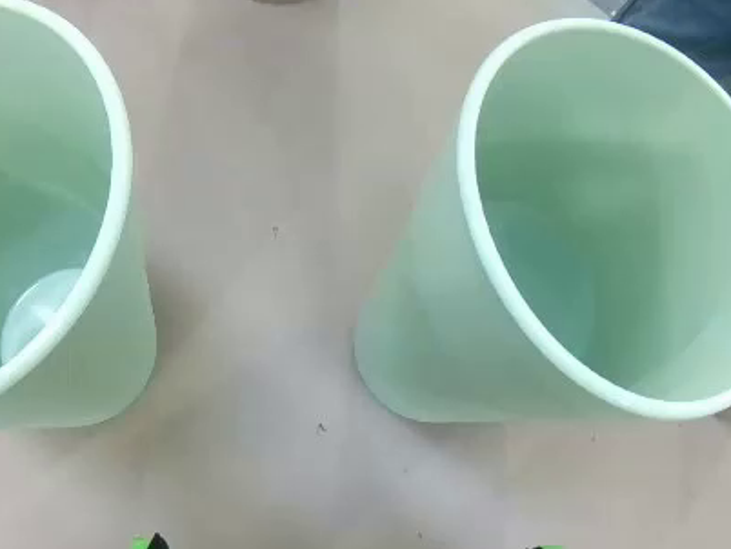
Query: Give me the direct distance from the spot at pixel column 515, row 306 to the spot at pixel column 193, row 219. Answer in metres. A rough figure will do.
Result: 0.19m
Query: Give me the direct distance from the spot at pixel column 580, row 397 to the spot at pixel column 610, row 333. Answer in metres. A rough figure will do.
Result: 0.10m
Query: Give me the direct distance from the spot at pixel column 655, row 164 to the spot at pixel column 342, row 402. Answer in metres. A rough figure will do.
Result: 0.16m
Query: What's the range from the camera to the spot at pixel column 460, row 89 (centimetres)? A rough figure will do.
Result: 32cm
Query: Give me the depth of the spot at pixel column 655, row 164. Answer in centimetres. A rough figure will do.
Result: 17cm
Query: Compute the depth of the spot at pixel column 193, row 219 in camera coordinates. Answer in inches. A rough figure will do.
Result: 11in
